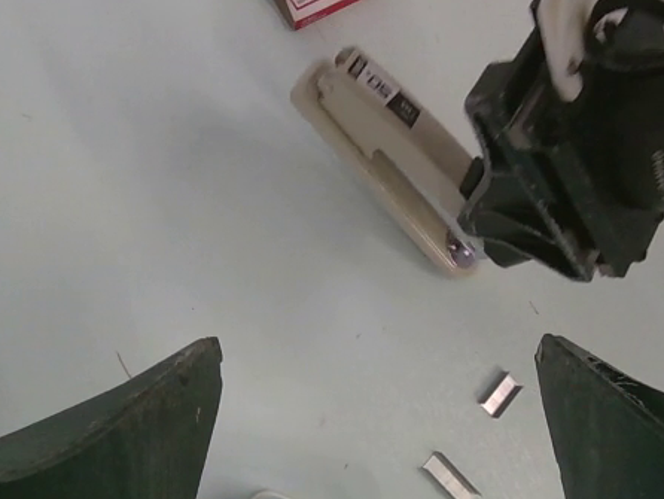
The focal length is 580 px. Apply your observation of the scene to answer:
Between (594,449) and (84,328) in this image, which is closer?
(594,449)

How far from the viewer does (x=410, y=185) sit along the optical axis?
31.0 cm

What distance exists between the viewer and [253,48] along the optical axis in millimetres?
352

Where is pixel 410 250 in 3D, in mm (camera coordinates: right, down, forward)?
(47, 1, 347)

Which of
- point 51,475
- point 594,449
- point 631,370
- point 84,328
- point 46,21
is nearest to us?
point 51,475

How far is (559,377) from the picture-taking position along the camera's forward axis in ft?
0.403

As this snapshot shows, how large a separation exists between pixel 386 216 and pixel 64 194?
0.567 ft

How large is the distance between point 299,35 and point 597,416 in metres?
0.313

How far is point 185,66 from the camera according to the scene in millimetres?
340

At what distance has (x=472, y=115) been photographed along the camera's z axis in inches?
7.63

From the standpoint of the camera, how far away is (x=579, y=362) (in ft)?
0.363

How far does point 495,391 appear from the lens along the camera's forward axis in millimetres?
339

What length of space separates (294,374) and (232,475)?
59 millimetres

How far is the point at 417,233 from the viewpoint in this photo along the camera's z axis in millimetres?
327

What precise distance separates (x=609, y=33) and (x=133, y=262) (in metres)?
0.243

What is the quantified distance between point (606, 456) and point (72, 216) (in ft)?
0.928

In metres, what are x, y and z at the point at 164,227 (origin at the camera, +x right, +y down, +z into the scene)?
(-0.088, -0.012, 0.317)

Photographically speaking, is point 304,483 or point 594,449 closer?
point 594,449

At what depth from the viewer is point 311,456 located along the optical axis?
0.308m

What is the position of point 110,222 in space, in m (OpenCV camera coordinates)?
(-0.113, -0.014, 0.312)

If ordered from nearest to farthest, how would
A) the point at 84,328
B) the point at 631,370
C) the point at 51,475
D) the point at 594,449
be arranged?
1. the point at 51,475
2. the point at 594,449
3. the point at 84,328
4. the point at 631,370

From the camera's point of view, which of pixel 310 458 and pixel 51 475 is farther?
pixel 310 458

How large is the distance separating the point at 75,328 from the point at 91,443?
23.1cm
